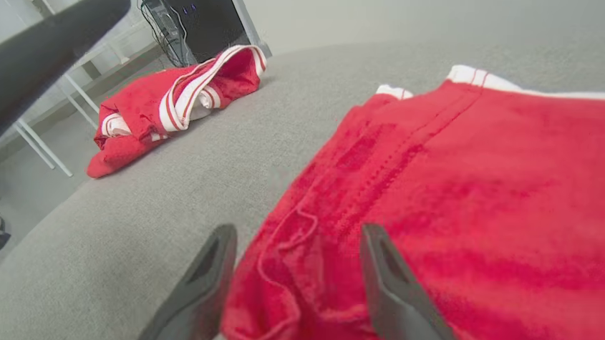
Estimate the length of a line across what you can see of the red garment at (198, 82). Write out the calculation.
True span ≈ 22.5 cm
Opposite edges: (96, 143), (258, 48)
Apparent span = √((258 - 96)² + (143 - 48)²) = 188 px
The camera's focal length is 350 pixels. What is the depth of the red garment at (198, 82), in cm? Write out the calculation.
Distance from the camera = focal length · true span / apparent span = 350 · 22.5 / 188 = 41.9 cm
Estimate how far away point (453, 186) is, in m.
0.108
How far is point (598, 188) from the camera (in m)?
0.097
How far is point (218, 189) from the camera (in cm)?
26.2
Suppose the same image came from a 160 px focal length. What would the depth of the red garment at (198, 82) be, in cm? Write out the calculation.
Distance from the camera = focal length · true span / apparent span = 160 · 22.5 / 188 = 19.1 cm
